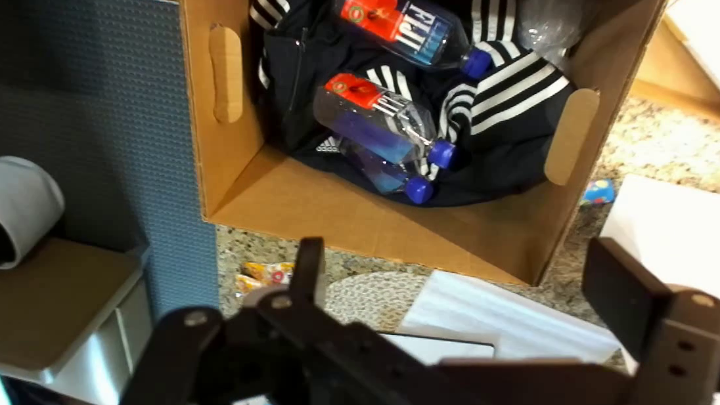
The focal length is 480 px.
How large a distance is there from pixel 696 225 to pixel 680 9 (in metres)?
0.25

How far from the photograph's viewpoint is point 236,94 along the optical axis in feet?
1.71

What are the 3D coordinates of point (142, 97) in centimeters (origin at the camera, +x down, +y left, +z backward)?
(-38.3, 79.1, -177.8)

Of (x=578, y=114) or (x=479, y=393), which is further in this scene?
(x=578, y=114)

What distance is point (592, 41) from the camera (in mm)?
505

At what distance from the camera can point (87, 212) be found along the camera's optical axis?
2155 mm

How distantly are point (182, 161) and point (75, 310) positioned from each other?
716 mm

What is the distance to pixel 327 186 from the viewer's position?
653mm

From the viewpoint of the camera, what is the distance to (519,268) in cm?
55.7

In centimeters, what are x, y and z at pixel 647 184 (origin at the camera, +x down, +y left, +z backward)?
(-2.5, -39.2, -65.2)

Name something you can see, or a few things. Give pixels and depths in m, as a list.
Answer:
- bottles [399, 28]: 0.506 m

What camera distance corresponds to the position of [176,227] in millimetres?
2116

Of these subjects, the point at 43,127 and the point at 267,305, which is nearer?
the point at 267,305

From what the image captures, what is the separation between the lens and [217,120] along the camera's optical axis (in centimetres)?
54.2

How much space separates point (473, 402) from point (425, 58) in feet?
1.58

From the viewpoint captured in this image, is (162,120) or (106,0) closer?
(106,0)

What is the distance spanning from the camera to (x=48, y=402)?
2.19m

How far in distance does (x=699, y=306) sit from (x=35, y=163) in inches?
95.74
